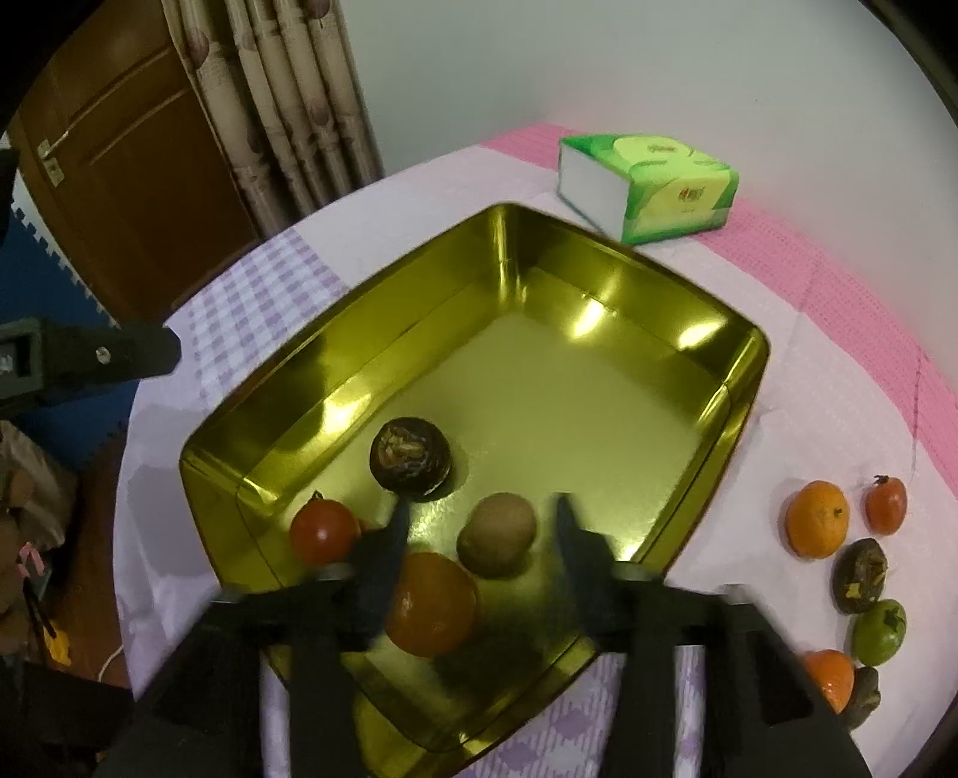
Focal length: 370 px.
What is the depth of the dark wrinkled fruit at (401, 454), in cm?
16.3
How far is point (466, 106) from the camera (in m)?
0.520
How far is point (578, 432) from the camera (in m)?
0.171
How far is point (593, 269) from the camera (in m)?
0.195
